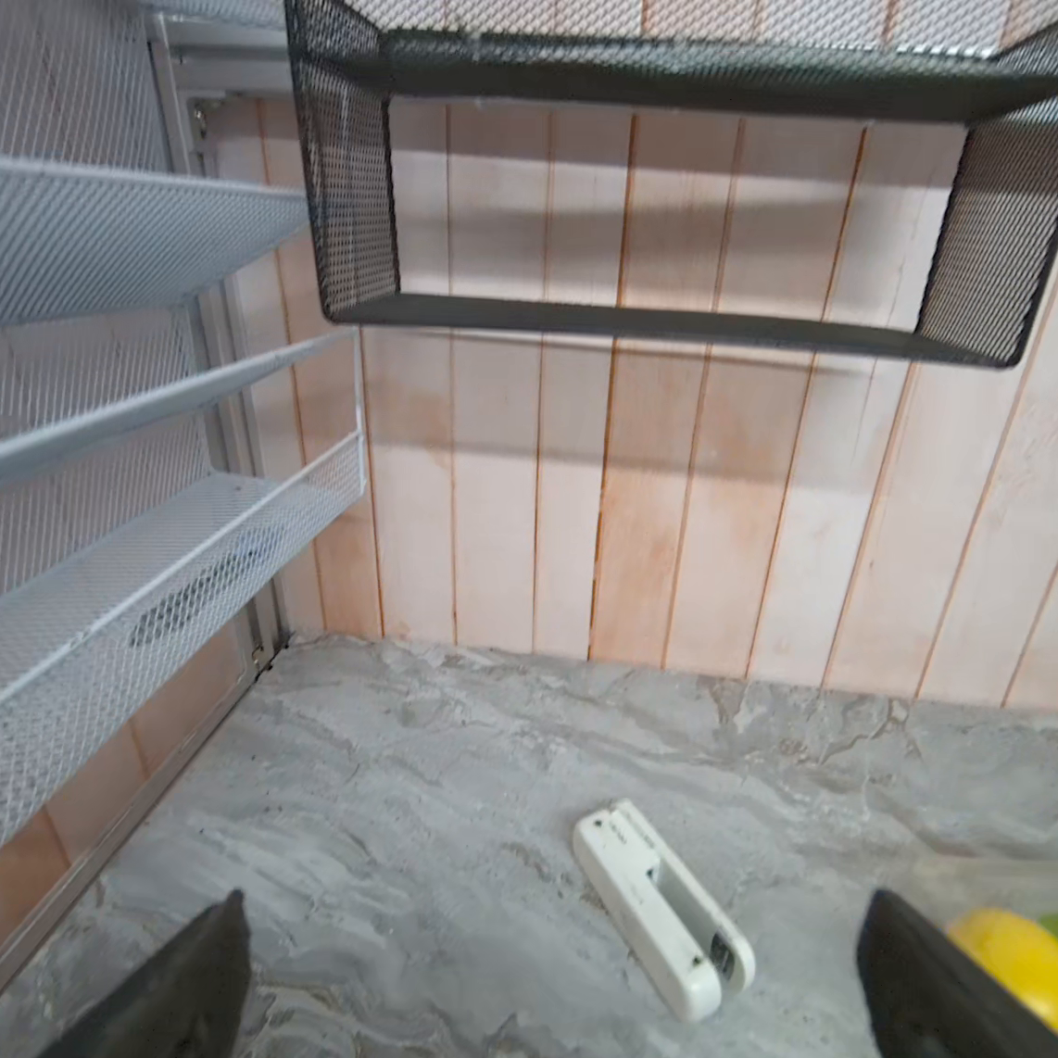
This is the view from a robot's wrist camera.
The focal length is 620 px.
the white stapler at [661, 910] breadth - 44 mm
camera-to-white stapler at [661, 910] distance - 299 mm
